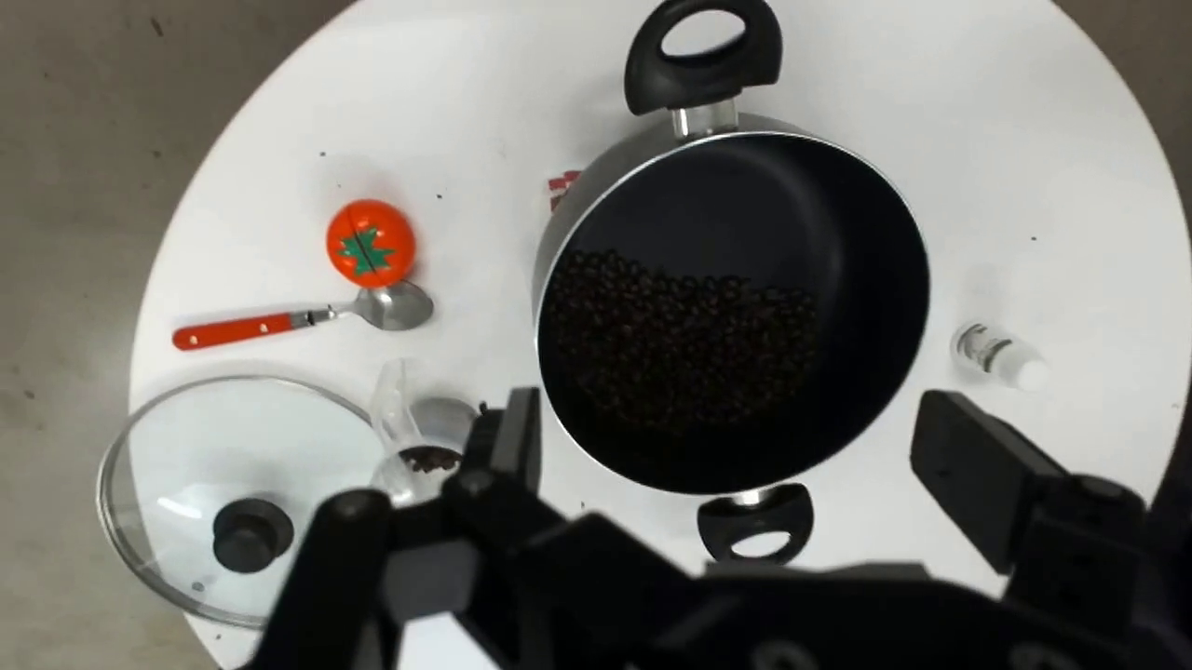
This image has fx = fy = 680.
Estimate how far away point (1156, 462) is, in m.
0.621
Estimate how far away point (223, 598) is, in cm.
59.1
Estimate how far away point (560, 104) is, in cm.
46.4
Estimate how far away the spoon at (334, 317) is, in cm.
49.8
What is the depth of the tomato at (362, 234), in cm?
42.1
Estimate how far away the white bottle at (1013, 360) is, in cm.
50.7
